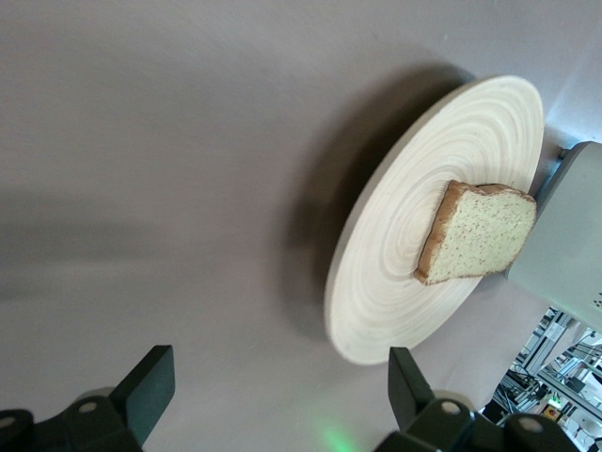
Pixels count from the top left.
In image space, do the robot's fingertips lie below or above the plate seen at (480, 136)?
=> The robot's fingertips appear below the plate seen at (480, 136) in the image.
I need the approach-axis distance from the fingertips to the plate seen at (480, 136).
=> Close to 16.9 cm.
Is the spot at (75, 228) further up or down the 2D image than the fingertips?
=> In the 2D image, the spot at (75, 228) appears further up.
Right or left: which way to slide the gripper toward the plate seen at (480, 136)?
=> It's right for the plate seen at (480, 136).
